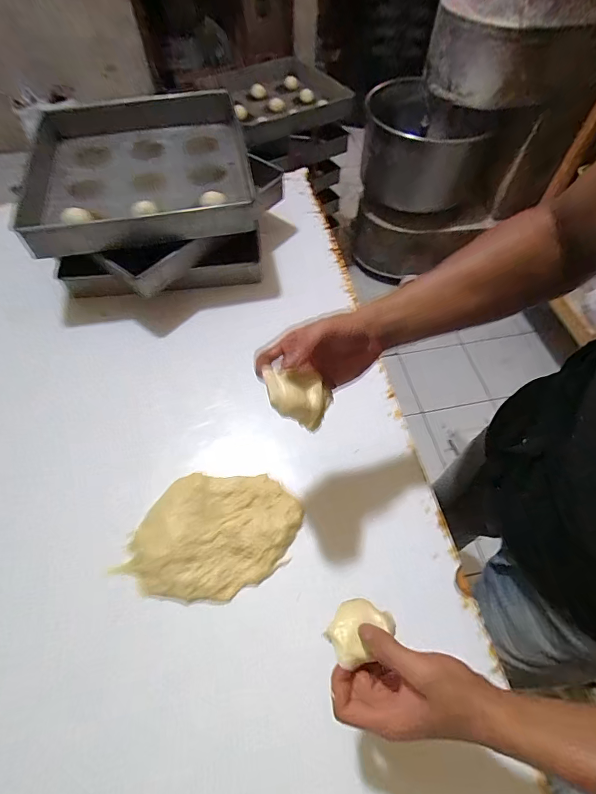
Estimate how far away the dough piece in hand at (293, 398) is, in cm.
39.9
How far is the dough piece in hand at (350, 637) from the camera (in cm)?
38.3
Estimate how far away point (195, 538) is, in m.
0.55
